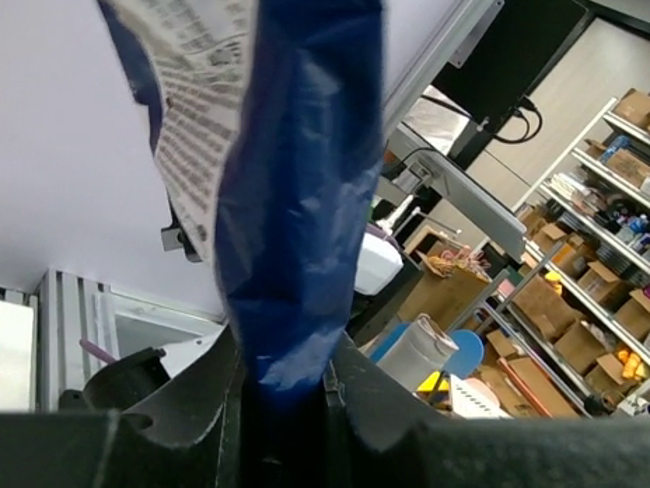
Give me the range from the camera to the point at (475, 215).
Options: 0.967 metres | 0.633 metres | 0.415 metres | 1.476 metres
0.967 metres
Which of these two is further from the camera: the point at (362, 152), the point at (7, 135)?
Options: the point at (362, 152) | the point at (7, 135)
the point at (7, 135)
Between the point at (416, 335) and the point at (566, 369), which is further from where the shot was taken?
Options: the point at (416, 335) | the point at (566, 369)
the point at (566, 369)
Kindly provide the distance between the point at (475, 215) and the point at (649, 63).
Options: 2.188 metres | 4.179 metres | 7.984 metres | 15.253 metres
4.179 metres
From the camera's point of view, how much farther is the point at (649, 63) than the point at (142, 265)?
Options: 2.051 metres | 1.211 metres | 3.475 metres | 0.715 metres
3.475 metres
Estimate, in the real 3D scene, the distance from the point at (142, 265) to the point at (362, 152).
Options: 0.767 metres | 0.393 metres
0.767 metres
